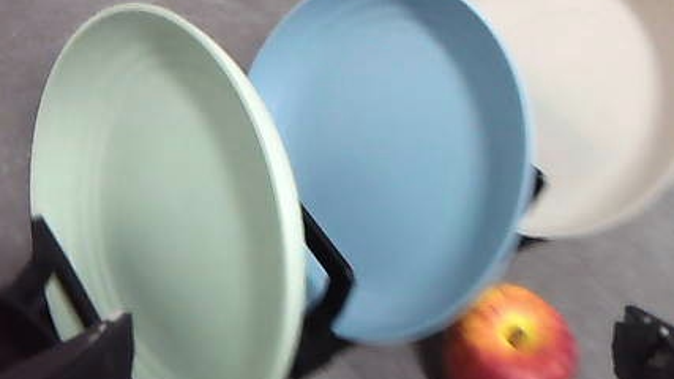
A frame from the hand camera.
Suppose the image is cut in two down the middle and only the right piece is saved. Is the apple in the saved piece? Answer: yes
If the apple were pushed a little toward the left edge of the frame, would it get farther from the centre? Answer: no
